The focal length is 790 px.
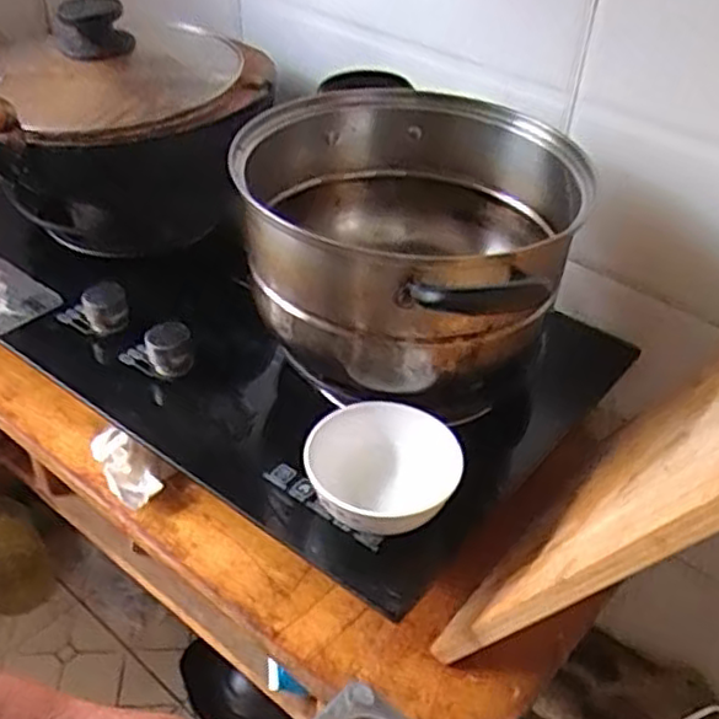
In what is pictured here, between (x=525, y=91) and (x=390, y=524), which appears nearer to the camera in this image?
(x=390, y=524)

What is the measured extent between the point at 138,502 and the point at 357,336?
27.6 cm

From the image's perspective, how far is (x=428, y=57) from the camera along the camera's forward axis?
781 millimetres

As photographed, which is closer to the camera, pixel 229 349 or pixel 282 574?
pixel 282 574

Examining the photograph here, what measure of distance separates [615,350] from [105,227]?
54.9cm

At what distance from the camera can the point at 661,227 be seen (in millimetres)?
693

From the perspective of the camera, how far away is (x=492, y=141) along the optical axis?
2.242 ft

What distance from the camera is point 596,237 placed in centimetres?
74.7

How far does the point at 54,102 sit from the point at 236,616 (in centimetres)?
54.4

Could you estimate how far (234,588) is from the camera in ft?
2.111

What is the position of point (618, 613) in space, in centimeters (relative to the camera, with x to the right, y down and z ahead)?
(32.3, 31.8, 95.4)

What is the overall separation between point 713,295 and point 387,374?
31.4 centimetres

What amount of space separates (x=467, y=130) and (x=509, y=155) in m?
0.043

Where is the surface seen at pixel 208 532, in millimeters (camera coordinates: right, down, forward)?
(-134, 154, 685)

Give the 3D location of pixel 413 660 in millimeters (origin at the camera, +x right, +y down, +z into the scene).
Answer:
(42, 237, 599)

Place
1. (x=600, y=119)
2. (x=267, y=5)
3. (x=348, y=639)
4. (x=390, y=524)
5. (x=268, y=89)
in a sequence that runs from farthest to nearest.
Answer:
1. (x=267, y=5)
2. (x=268, y=89)
3. (x=600, y=119)
4. (x=348, y=639)
5. (x=390, y=524)

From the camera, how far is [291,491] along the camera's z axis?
607mm

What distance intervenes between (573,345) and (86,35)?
0.546 m

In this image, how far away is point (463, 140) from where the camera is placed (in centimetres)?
69.6

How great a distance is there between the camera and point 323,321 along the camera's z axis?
0.559 metres

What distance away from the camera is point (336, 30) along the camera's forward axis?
853 mm

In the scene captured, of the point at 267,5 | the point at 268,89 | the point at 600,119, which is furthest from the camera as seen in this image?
the point at 267,5

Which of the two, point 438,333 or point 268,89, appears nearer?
point 438,333
